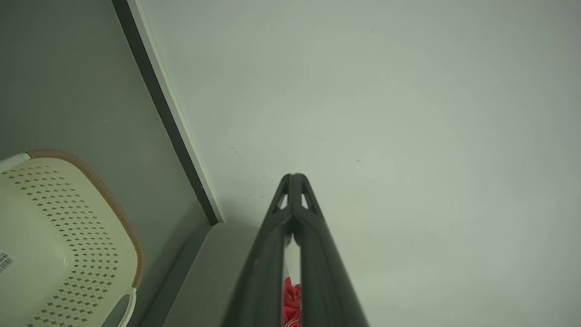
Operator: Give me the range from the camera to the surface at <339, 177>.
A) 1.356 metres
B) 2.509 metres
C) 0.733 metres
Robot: C
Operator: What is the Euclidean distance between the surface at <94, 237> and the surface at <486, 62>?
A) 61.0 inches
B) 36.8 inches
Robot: B
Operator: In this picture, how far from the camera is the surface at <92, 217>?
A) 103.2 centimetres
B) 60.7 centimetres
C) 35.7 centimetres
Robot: C
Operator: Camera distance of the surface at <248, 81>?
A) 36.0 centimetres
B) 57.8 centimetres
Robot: B
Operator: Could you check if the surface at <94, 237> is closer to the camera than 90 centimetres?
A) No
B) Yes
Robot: B
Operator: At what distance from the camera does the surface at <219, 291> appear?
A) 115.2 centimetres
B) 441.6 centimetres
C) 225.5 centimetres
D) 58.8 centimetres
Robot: D
